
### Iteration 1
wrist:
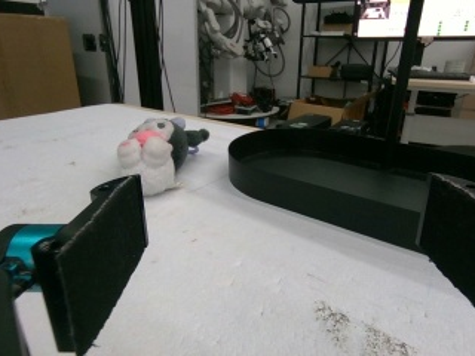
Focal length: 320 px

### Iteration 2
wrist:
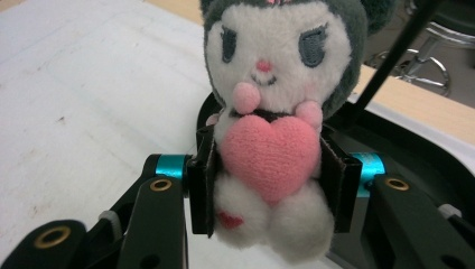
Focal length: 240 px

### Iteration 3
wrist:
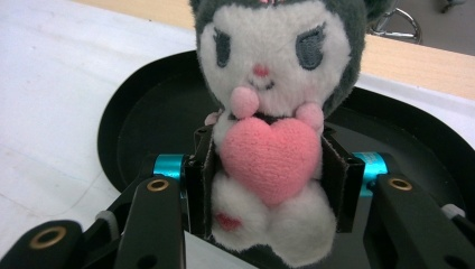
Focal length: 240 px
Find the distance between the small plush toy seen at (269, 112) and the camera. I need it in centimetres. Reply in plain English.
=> In camera coordinates, the small plush toy seen at (269, 112) has a depth of 7.9 cm.
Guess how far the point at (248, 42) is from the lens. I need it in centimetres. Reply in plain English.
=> The distance between the lens and the point at (248, 42) is 7.1 cm.
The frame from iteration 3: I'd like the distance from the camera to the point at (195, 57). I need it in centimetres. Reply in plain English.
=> The point at (195, 57) is at a depth of 24.1 cm.
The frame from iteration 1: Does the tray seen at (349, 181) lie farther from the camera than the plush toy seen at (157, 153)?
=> yes
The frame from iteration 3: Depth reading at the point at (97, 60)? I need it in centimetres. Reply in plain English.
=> The point at (97, 60) is at a depth of 28.3 cm.
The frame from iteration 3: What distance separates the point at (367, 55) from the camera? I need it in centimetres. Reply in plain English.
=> The point at (367, 55) sits 27.4 cm from the camera.
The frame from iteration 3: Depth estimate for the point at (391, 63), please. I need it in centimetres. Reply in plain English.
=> The depth of the point at (391, 63) is 26.5 cm.
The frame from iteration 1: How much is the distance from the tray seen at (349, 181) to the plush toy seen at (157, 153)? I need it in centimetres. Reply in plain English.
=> The direct distance between the tray seen at (349, 181) and the plush toy seen at (157, 153) works out to 19.1 cm.
